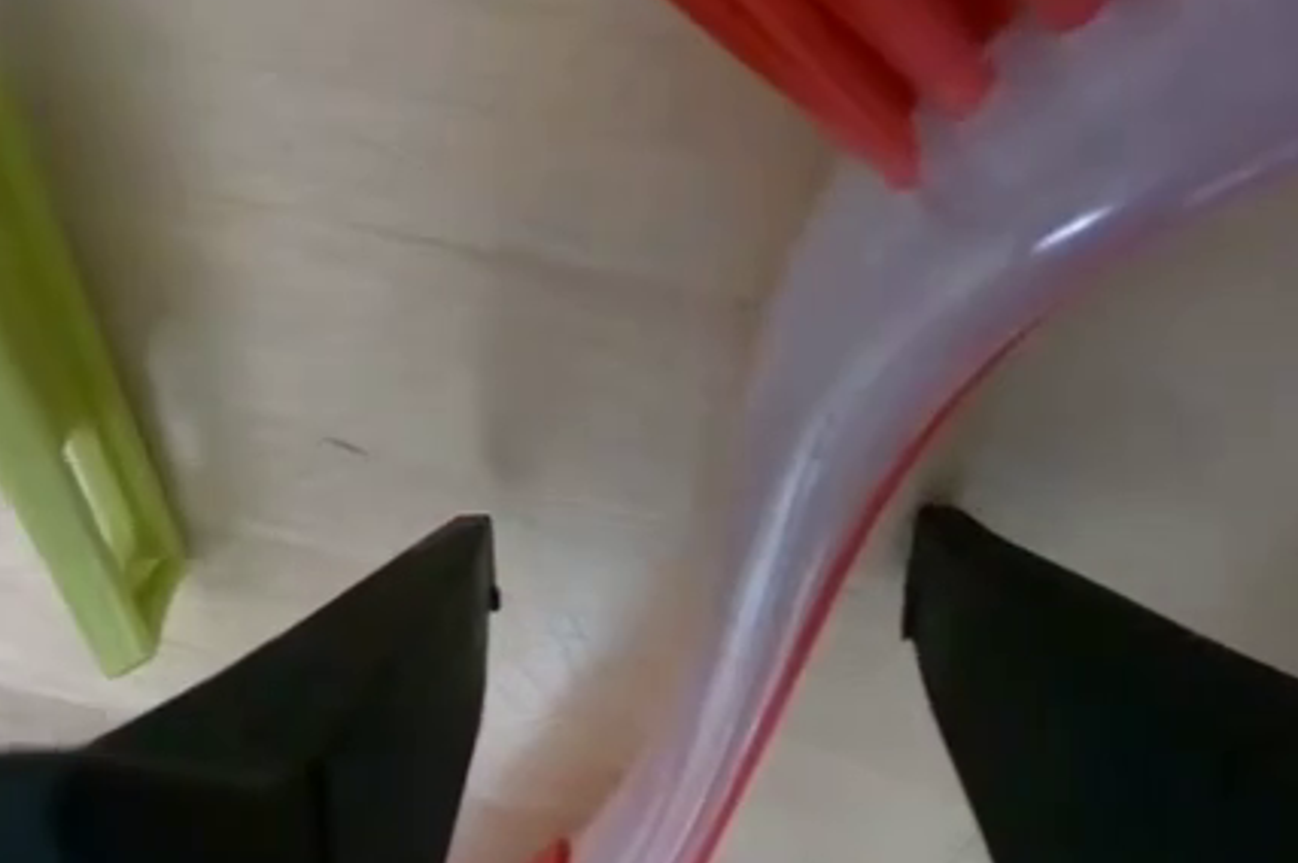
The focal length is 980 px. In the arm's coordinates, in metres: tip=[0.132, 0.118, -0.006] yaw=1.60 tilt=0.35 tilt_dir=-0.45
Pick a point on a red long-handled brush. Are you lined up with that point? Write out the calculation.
Red long-handled brush: at (928, 408)
Where the gripper would land: (696, 509)
Error right in the image: about 0.020 m
Error up in the image: about 0.027 m
Image right, in the arm's axes = (cos(yaw), sin(yaw)) = (cos(1.60), sin(1.60)) = (-0.029, 1.000)
Image up, in the arm's axes = (-sin(yaw), cos(yaw)) = (-1.000, -0.029)
Move = error right * image right + error up * image up = 0.020 * (-0.029, 1.000) + 0.027 * (-1.000, -0.029) = (-0.028, 0.019) m
Target = tip + move = (0.132, 0.118) + (-0.028, 0.019) = (0.104, 0.137) m
Length of the move = sqrt((-0.028)^2 + 0.019^2) = 0.034 m
Lined up (within 0.02 m)? 0.034 >= 0.02, so no
